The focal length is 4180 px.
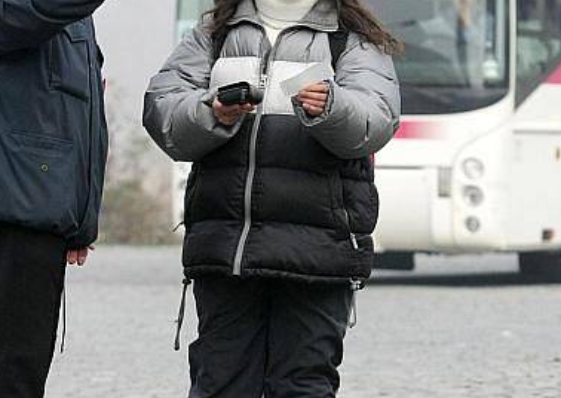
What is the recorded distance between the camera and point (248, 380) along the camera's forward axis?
1181 cm

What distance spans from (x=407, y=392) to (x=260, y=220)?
810 centimetres

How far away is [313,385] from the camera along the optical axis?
11.8m

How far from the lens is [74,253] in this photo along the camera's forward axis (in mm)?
11344

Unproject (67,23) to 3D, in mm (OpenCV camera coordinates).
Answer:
(-544, -450, 10713)

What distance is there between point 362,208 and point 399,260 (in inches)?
1013

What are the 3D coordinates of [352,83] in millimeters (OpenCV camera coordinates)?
(199, -318, 11568)

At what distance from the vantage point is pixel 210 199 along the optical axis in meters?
11.6

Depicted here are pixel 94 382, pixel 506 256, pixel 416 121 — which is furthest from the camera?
pixel 506 256

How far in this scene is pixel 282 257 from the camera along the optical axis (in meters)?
11.4

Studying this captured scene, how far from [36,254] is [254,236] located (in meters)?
0.72

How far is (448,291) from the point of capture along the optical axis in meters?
34.1

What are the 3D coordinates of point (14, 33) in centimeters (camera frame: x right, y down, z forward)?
(-68, -43, 1077)

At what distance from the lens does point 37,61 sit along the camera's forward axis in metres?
11.0

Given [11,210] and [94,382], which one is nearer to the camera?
[11,210]

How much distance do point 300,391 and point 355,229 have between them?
19.4 inches

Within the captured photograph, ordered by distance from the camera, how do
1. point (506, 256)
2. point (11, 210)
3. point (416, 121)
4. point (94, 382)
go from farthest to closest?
point (506, 256)
point (416, 121)
point (94, 382)
point (11, 210)

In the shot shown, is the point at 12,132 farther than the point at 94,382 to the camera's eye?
No

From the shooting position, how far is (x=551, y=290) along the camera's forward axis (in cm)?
3426

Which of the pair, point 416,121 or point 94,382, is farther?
point 416,121

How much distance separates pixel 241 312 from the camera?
11746mm

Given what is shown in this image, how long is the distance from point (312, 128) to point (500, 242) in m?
21.5

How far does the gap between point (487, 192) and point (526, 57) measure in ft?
4.88
